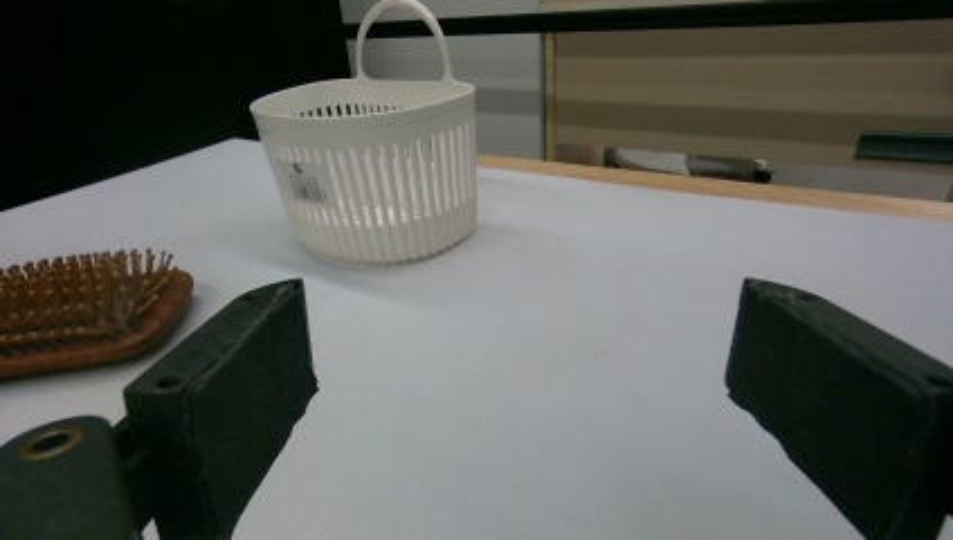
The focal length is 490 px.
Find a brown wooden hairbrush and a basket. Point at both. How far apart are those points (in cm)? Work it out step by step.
Brown wooden hairbrush: at (93, 307), depth: about 25.1 cm
Basket: at (369, 140), depth: about 28.1 cm
Offset across the image: about 16.6 cm
Depth offset = 28.1 - 25.1 = 3.0 cm
Total distance = sqrt(offset across the image^2 + depth offset^2) = sqrt(16.6^2 + 3.0^2) = 16.9 cm
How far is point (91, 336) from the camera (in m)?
0.249
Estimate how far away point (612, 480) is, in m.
0.175
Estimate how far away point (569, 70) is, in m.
1.416
